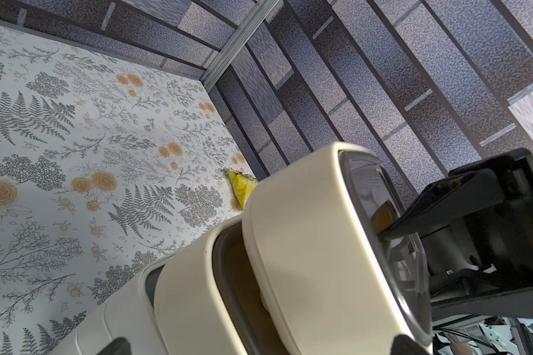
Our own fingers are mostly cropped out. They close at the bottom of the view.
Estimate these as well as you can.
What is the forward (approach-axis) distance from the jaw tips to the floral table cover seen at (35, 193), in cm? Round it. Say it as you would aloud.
Twenty-nine centimetres.
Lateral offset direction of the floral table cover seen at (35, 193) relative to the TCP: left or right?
Left.
